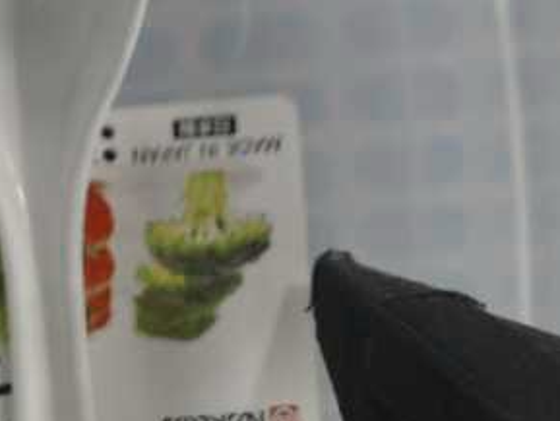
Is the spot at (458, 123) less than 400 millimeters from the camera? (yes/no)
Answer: Yes
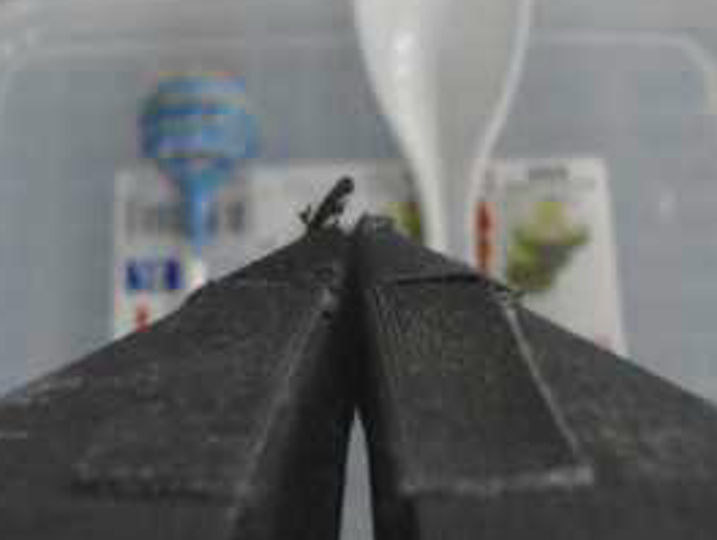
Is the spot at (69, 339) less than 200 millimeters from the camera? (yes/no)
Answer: No
